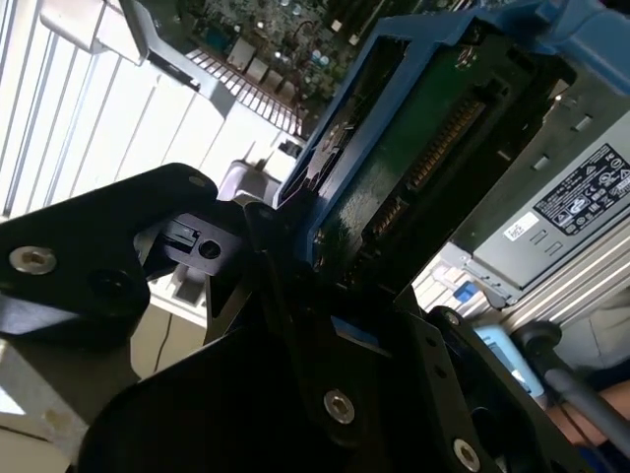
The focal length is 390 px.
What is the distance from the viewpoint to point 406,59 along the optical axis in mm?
118

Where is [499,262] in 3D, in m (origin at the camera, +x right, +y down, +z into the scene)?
(0.158, 0.024, 0.328)

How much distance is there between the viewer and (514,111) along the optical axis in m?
0.087

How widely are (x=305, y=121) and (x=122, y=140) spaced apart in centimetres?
23.2

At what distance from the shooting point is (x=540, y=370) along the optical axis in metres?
0.597

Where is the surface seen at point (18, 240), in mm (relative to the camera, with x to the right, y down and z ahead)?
(-52, 1, 68)

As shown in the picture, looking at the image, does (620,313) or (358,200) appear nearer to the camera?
(358,200)

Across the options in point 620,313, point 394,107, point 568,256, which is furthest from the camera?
point 620,313

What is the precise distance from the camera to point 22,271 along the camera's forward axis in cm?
6.3

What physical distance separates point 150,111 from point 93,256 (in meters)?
0.409

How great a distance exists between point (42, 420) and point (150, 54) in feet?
0.846

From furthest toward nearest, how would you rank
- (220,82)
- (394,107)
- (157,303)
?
(157,303)
(220,82)
(394,107)

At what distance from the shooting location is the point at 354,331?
0.347 ft

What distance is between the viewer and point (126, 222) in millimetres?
84

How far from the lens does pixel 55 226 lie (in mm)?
74

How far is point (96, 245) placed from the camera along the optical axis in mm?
75

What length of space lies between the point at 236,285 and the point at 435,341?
53 mm

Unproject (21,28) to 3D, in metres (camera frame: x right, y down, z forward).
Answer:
(-0.292, -0.207, 0.387)

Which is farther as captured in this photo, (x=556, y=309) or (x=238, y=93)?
(x=556, y=309)

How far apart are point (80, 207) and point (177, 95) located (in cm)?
38.1

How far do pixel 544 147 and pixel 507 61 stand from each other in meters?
0.272

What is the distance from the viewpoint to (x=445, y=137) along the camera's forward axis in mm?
92
